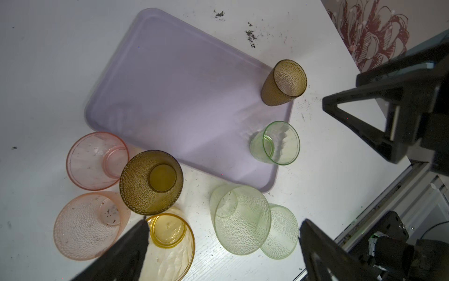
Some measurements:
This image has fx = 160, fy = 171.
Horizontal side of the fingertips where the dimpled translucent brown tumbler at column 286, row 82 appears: right
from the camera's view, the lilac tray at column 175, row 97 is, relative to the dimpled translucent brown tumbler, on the left.
